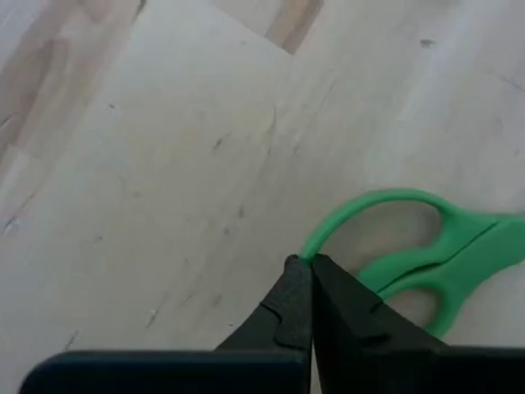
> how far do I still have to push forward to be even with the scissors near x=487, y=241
8 mm
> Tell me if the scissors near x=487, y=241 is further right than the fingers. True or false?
true
